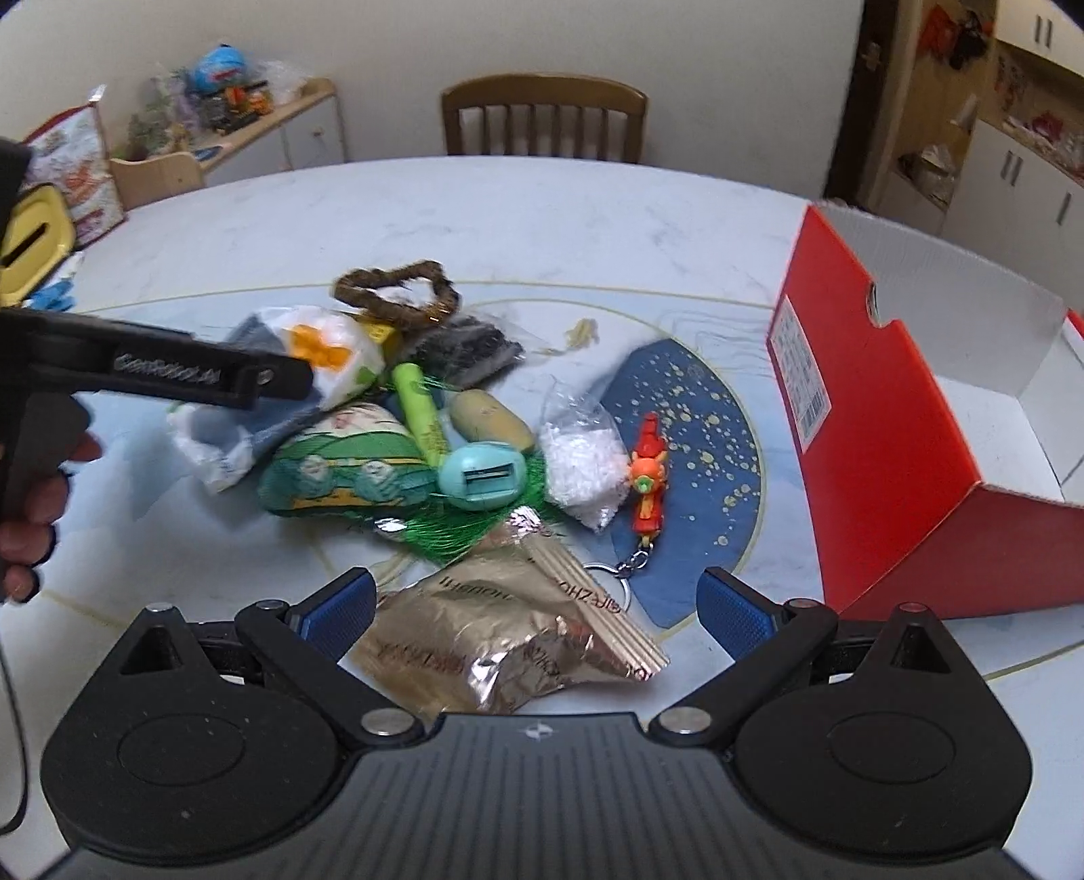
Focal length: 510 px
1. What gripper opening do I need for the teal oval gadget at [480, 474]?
approx. 3.9 cm
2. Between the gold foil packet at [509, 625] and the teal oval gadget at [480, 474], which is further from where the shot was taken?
the teal oval gadget
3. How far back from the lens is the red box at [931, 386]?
approx. 14.0 cm
